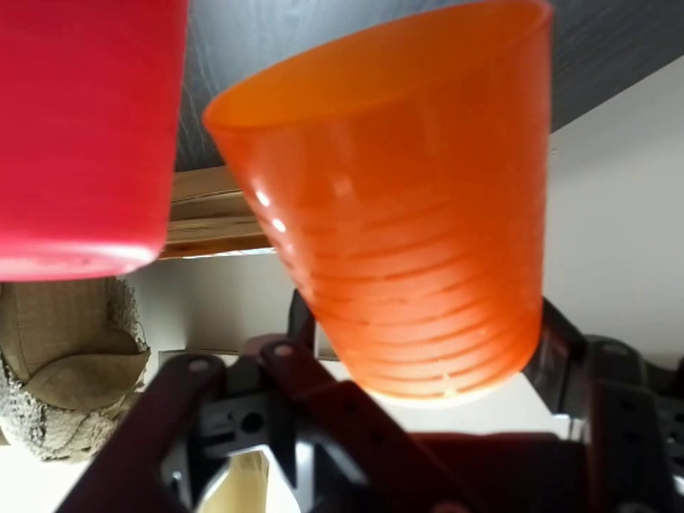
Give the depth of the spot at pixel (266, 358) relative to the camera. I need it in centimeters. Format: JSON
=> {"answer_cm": 11.8}
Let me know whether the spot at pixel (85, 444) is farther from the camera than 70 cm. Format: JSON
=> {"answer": true}
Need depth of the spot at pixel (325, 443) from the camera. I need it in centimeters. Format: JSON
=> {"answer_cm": 9.1}
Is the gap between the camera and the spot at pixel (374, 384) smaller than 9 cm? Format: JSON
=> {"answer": false}
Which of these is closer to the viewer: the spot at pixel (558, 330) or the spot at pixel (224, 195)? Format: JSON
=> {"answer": "spot at pixel (558, 330)"}
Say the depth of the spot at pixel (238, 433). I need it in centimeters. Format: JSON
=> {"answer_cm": 11.6}
